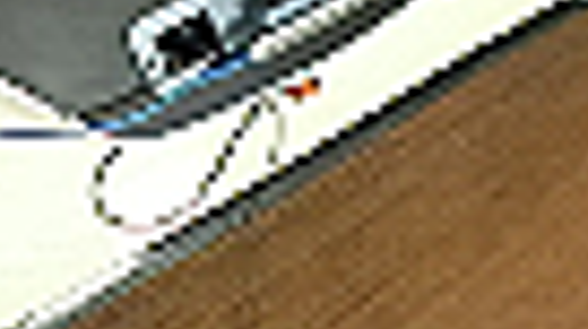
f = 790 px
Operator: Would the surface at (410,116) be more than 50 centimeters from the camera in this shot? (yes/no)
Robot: Yes.
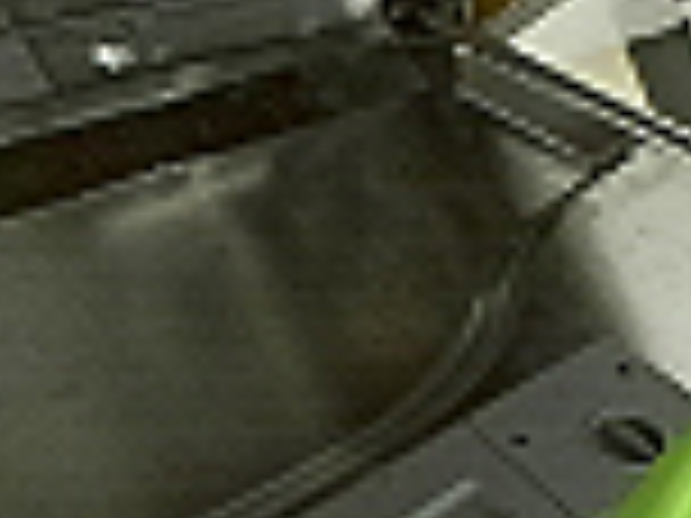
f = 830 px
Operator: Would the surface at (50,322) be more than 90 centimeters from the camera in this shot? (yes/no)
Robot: No.
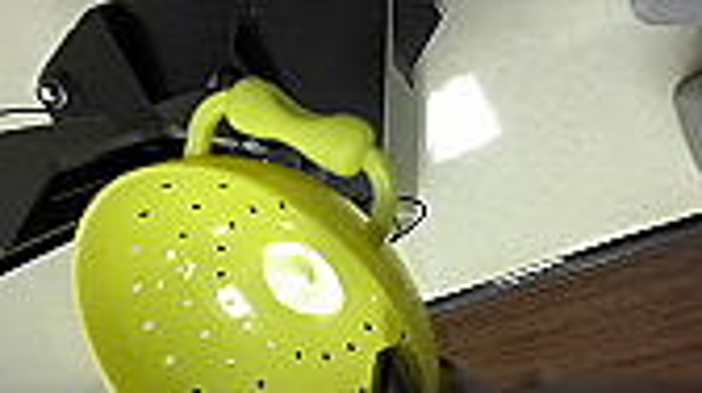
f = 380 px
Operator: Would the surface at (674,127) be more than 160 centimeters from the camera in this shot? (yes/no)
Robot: No.
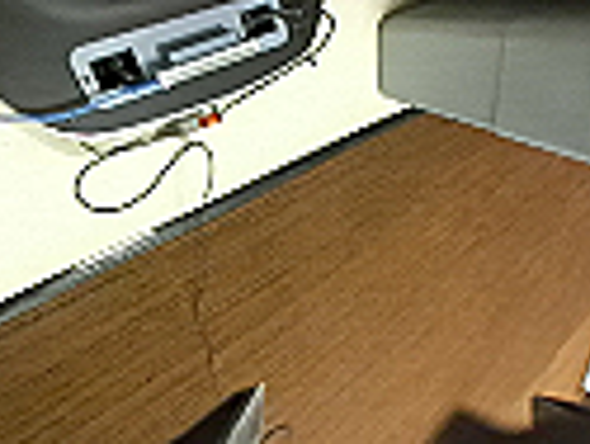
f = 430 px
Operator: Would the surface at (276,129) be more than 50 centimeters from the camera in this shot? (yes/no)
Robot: Yes.
